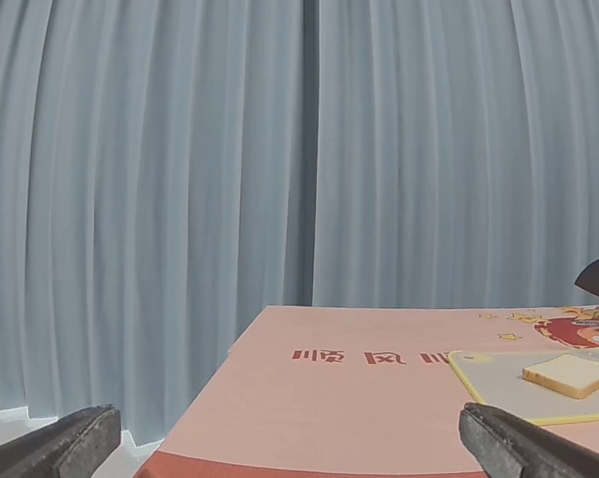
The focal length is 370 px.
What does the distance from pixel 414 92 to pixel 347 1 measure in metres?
0.450

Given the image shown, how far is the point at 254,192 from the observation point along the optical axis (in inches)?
49.85

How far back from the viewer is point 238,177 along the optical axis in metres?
1.252

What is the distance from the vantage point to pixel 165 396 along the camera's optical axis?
1.325 m

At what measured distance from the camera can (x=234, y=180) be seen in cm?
126.1

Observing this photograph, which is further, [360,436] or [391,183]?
[391,183]

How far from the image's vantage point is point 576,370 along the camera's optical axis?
1.091 feet

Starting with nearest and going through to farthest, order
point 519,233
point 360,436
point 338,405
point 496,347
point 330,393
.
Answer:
point 360,436, point 338,405, point 330,393, point 496,347, point 519,233

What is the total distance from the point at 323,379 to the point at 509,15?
5.194 ft

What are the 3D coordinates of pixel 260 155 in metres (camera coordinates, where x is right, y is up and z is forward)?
(-0.134, 0.293, 1.264)

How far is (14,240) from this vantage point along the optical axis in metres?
1.344

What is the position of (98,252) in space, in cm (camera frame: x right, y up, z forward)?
(-79.5, -5.7, 133.2)

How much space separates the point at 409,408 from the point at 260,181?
104.4 cm

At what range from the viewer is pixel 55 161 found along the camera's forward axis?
133.1 centimetres

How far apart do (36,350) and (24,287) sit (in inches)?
11.23

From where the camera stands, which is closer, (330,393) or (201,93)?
(330,393)

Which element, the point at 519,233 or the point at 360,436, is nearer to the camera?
the point at 360,436

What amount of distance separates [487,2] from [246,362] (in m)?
1.599

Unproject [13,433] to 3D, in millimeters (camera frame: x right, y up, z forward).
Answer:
(-1236, -862, 1214)

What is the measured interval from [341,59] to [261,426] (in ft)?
4.195

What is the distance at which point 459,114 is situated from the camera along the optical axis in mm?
1246

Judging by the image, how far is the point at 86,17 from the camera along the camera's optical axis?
4.328 ft

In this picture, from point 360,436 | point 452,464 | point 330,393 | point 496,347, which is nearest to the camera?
point 452,464
